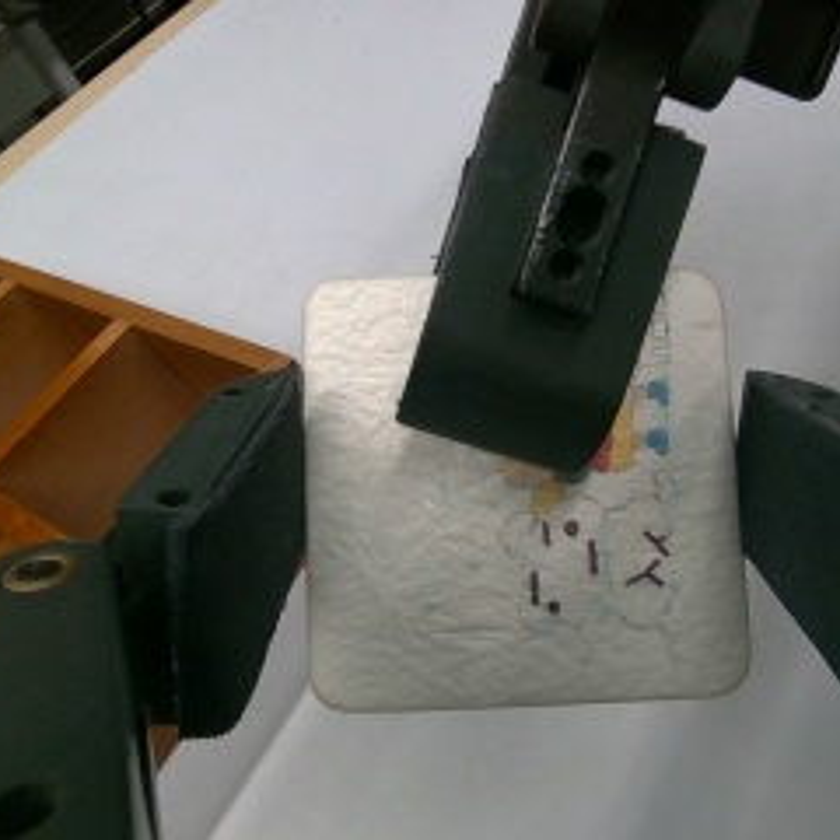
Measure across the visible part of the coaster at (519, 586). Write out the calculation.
Actual size ≈ 5.2 cm
Edge pixels: (309, 497), (732, 484)
Size in the image = sqrt((732 - 309)^2 + (497 - 484)^2) = 423 px
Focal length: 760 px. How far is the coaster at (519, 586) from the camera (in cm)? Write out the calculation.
Depth = focal length * actual size / size in the image = 760 * 5.2 / 423 = 9.3 cm
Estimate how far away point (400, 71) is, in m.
0.367
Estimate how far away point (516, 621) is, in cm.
9.0
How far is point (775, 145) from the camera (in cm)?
26.4
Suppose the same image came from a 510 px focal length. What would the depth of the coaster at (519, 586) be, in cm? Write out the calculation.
Depth = focal length * actual size / size in the image = 510 * 5.2 / 423 = 6.3 cm
